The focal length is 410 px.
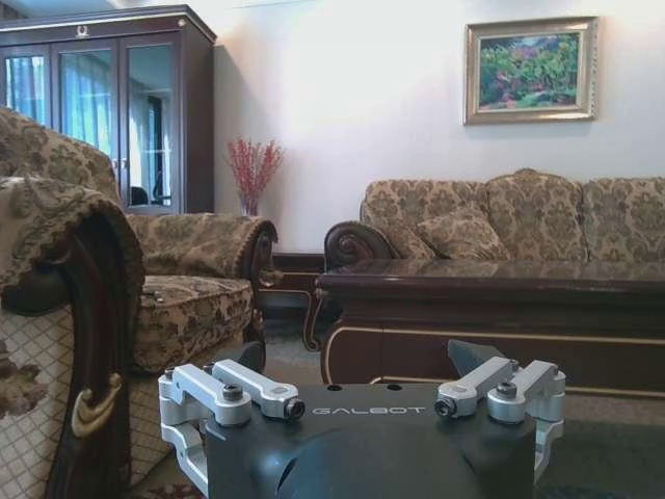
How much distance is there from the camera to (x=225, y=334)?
3.746ft

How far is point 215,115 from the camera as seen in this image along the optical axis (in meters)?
2.906

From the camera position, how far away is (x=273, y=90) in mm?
2826

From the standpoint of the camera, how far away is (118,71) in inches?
101.53

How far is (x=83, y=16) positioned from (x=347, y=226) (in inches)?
88.89

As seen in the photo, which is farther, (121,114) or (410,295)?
(121,114)

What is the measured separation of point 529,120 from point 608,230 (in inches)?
32.96

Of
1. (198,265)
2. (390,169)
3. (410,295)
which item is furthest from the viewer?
(390,169)

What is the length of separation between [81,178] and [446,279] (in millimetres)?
1300

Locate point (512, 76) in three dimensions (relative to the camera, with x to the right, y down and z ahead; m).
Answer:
(1.127, -1.125, 2.550)

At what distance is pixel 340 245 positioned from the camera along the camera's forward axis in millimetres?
1898

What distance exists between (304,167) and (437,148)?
0.891 metres

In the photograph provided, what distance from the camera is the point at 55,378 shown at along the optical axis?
678mm

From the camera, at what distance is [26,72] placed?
275.0 cm

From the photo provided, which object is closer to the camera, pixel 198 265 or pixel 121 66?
pixel 198 265

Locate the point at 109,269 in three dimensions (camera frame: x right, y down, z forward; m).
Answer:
(-0.396, 0.026, 0.721)

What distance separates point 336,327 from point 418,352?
0.521ft

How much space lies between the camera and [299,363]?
1836mm

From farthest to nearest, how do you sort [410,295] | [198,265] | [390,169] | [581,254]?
1. [390,169]
2. [581,254]
3. [198,265]
4. [410,295]

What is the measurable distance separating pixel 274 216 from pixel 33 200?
2.224 meters

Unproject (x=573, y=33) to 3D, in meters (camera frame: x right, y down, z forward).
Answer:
(1.467, -1.357, 2.479)

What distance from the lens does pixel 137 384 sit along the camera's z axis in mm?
859

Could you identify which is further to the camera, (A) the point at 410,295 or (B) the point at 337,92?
(B) the point at 337,92
